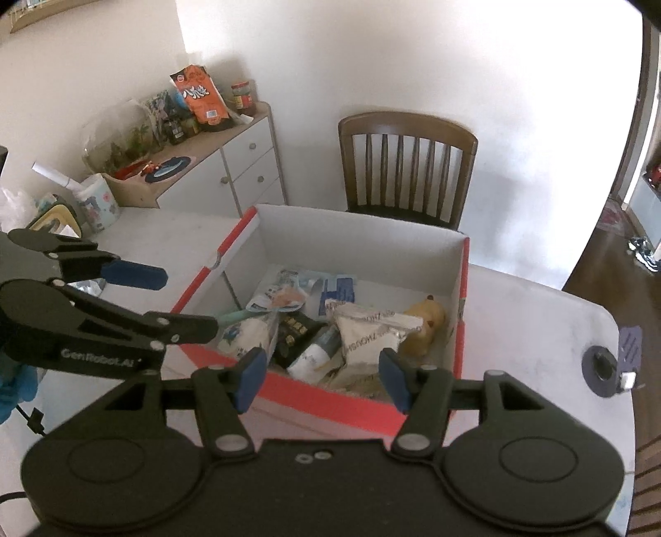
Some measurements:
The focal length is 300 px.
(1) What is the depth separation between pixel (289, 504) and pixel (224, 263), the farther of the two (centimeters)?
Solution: Roughly 31.6 cm.
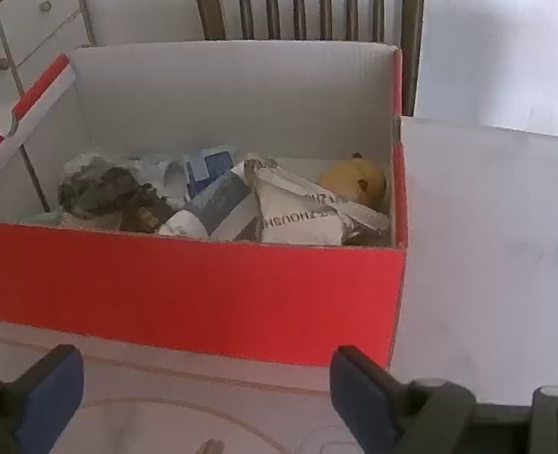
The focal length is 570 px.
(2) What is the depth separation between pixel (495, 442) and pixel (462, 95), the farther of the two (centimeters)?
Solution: Roughly 111.6 cm.
